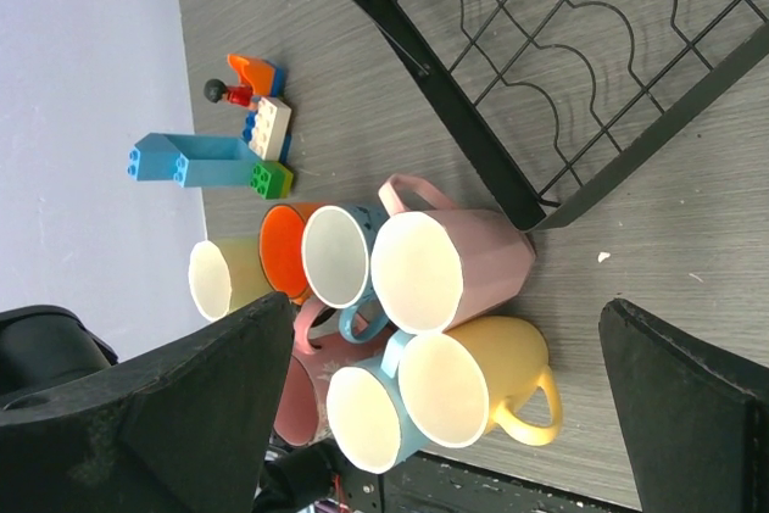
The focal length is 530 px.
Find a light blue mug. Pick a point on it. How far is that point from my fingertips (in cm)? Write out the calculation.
Where the fingertips would meet: at (444, 309), depth: about 14.9 cm
Light blue mug: at (377, 434), depth: about 39.8 cm
Ahead = object depth - fingertip depth = 39.8 - 14.9 = 24.9 cm
Right of the fingertips: about -5.6 cm
Down from the fingertips: about 12.5 cm
Straight-line distance = sqrt(ahead^2 + right^2 + down^2) = sqrt(24.9^2 + (-5.6)^2 + 12.5^2) = 28.4 cm
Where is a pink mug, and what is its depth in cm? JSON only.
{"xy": [452, 256], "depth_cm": 33.3}
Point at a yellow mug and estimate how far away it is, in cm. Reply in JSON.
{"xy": [474, 372], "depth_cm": 34.3}
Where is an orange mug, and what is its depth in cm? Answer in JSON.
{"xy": [288, 217], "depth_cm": 49.1}
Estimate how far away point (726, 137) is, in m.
0.328
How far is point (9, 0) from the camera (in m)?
0.649
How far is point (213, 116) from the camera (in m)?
0.700
